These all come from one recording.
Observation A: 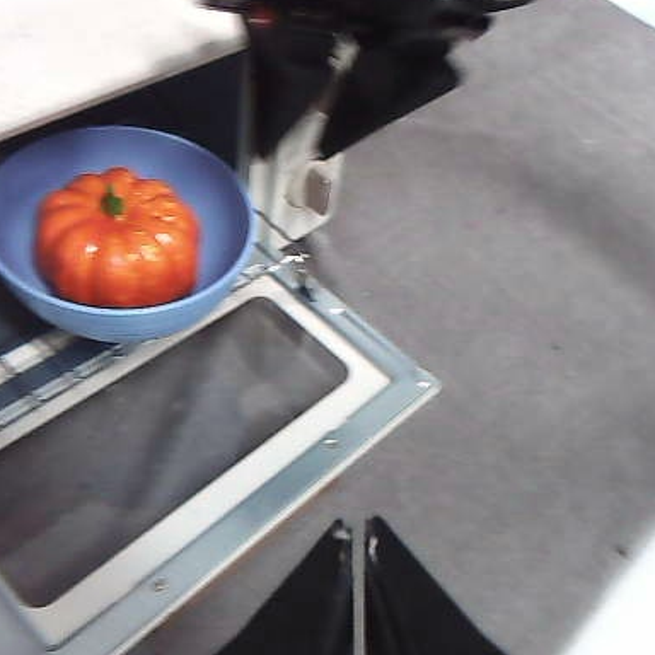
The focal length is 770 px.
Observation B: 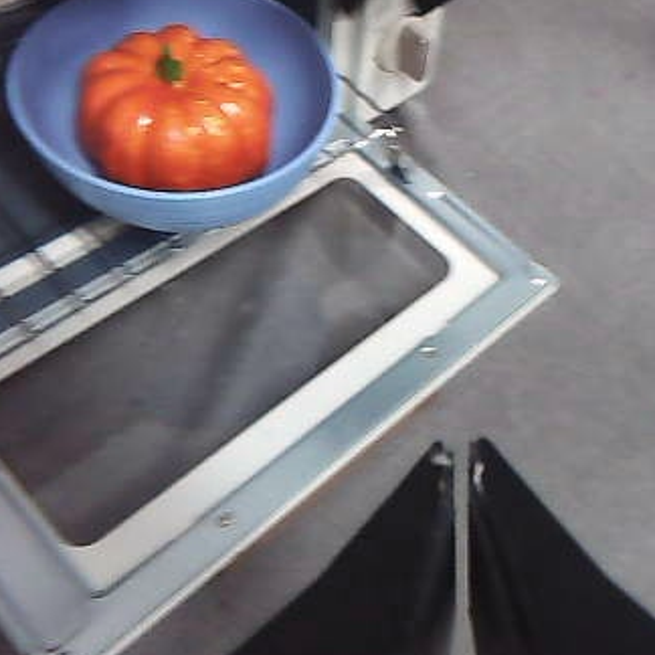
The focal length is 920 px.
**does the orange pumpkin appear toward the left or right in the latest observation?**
Left

